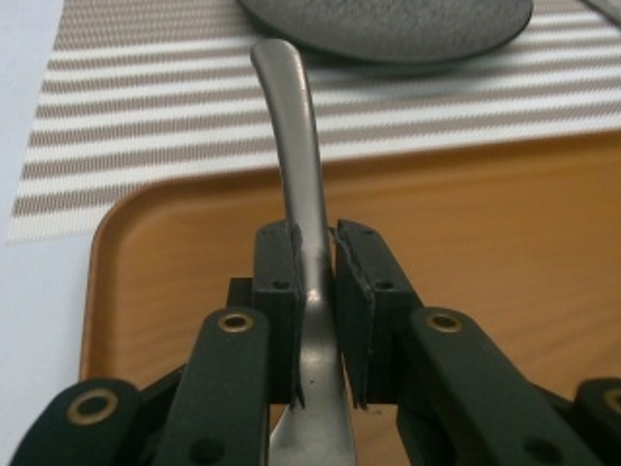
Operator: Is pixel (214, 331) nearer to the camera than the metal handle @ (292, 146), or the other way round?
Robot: pixel (214, 331)
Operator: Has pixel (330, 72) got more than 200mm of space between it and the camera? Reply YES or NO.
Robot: YES.
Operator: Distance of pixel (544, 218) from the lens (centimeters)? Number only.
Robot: 20.5
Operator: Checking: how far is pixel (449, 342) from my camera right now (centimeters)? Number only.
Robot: 6.7
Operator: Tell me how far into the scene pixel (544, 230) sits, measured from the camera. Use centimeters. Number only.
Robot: 20.1
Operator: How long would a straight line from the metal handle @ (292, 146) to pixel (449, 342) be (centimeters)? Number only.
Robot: 7.1
